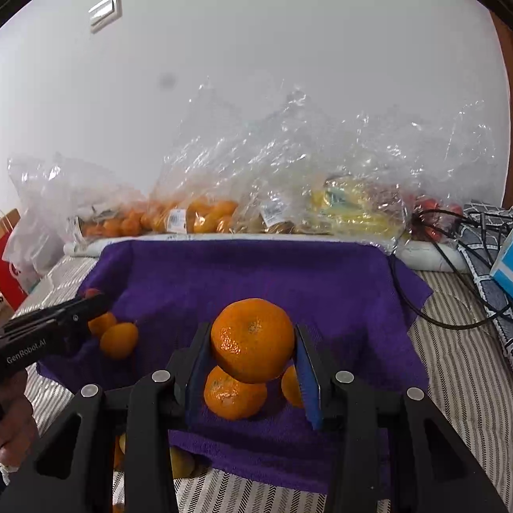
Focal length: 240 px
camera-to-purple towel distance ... 9 in
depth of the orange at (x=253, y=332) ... 4 in
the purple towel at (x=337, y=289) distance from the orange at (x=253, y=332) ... 6 in
